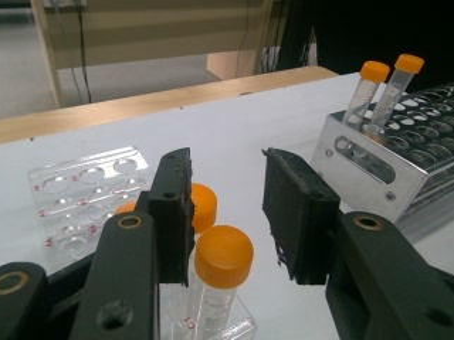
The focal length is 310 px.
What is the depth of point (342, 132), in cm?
29.2
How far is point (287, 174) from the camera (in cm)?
8.6
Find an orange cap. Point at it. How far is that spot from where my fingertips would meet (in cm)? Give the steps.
Where the fingertips would meet: pixel (224, 175), depth: about 11.2 cm
Orange cap: pixel (224, 248), depth: about 10.0 cm
Ahead = object depth - fingertip depth = 10.0 - 11.2 = -1.2 cm
Right of the fingertips: about -0.1 cm
Down from the fingertips: about 2.4 cm
Distance = sqrt(ahead^2 + right^2 + down^2) = sqrt((-1.2)^2 + (-0.1)^2 + 2.4^2) = 2.7 cm
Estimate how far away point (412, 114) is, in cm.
31.6
